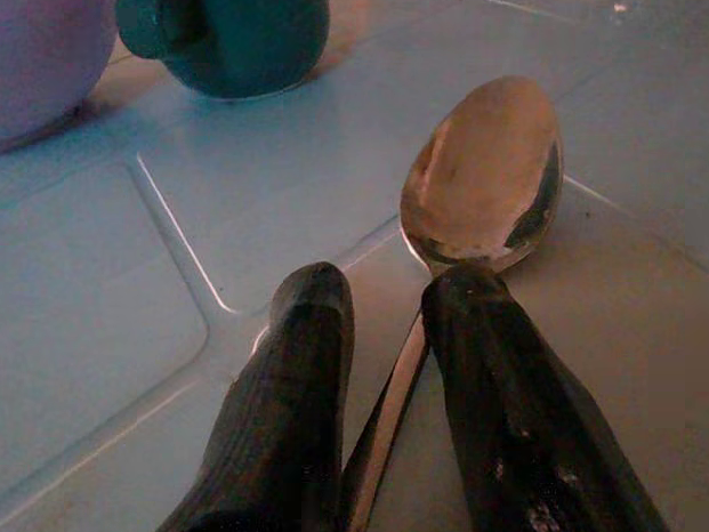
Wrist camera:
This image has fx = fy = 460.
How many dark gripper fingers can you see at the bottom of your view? I can see two dark gripper fingers.
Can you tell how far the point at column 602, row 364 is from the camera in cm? about 9.2 cm
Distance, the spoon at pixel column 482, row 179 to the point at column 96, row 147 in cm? about 15.0 cm
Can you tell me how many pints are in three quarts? Six pints.
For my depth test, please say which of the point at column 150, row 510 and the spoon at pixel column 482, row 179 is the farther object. the spoon at pixel column 482, row 179
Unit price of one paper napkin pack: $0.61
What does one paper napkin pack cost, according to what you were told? One paper napkin pack costs $0.61.
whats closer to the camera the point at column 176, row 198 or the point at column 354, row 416 the point at column 354, row 416
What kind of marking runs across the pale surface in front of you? The surface has lines or grooves across it, some forming a panel with a rounded corner.
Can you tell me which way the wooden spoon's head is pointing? The spoon looks like shiny metal rather than wood, and its head points away from me, toward the top of the view.
